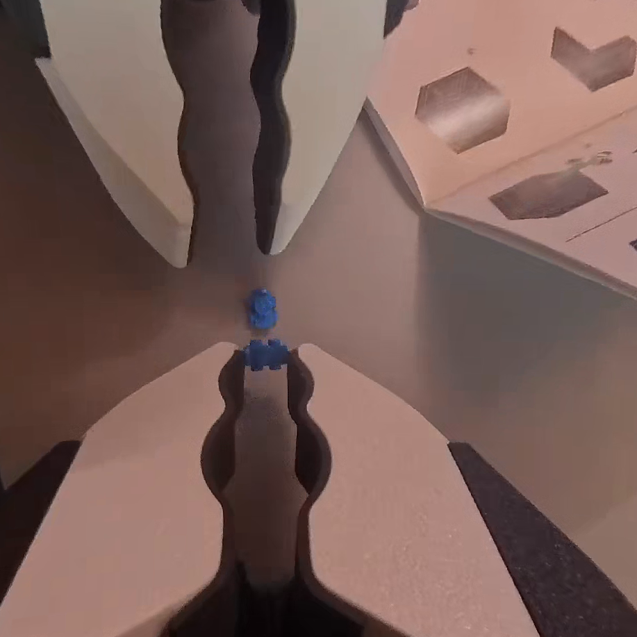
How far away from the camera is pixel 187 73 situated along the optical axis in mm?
181

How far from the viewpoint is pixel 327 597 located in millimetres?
66

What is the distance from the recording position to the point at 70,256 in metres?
0.159

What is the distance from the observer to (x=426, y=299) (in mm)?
171

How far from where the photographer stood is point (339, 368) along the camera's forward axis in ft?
0.382

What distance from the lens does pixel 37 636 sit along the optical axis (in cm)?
5.8

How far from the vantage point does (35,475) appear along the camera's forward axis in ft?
0.268

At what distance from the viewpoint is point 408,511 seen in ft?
0.266

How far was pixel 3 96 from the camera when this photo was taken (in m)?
0.170
